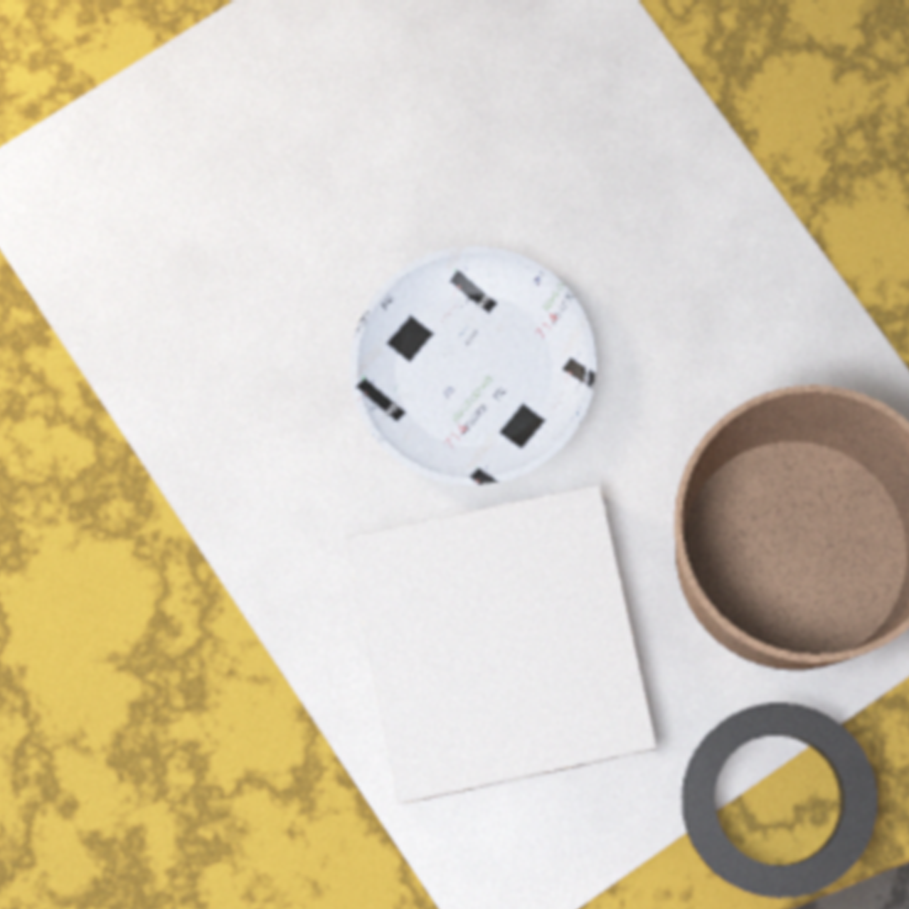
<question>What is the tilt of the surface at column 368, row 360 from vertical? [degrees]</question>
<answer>60°</answer>
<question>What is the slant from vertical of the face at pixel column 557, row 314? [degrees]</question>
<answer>62°</answer>
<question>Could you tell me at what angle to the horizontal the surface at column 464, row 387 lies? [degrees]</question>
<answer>0°</answer>
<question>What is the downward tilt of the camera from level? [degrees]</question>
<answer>76°</answer>
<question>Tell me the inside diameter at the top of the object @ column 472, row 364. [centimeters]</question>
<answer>14.1 cm</answer>
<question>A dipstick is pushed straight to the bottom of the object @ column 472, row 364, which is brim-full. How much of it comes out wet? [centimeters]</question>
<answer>1.2 cm</answer>
